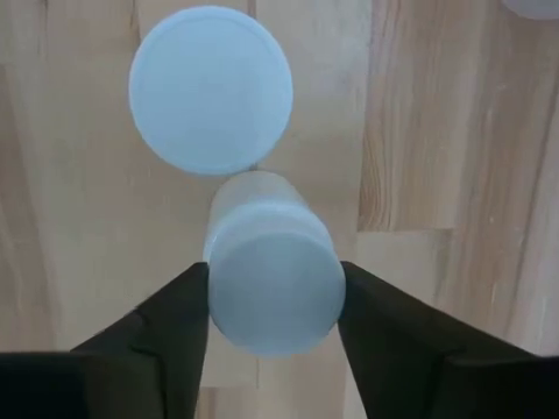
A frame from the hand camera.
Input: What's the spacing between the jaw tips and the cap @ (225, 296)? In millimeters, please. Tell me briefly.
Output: Measured from the fingertips, the cap @ (225, 296) is 20 mm away.
